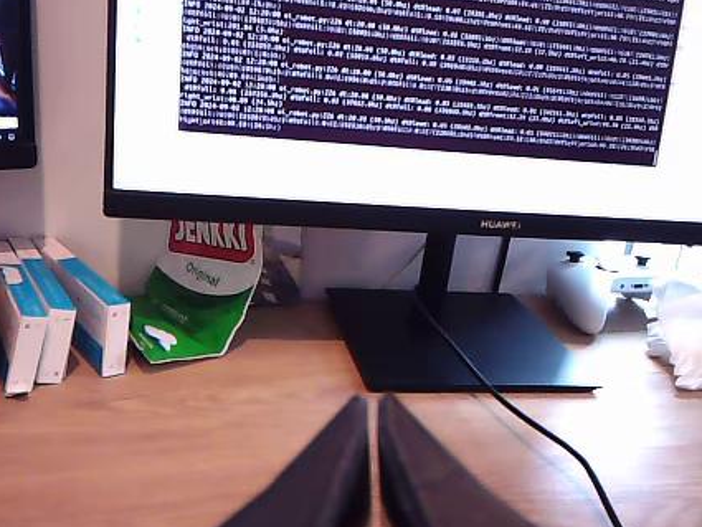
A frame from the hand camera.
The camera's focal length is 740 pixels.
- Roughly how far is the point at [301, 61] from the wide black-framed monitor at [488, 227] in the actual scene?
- Estimated: 17.9 cm.
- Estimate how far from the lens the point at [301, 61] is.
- Depth: 49.5 cm.
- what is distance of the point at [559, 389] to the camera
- 56.1 cm, roughly.
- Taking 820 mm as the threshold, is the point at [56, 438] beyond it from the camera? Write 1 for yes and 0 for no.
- 0
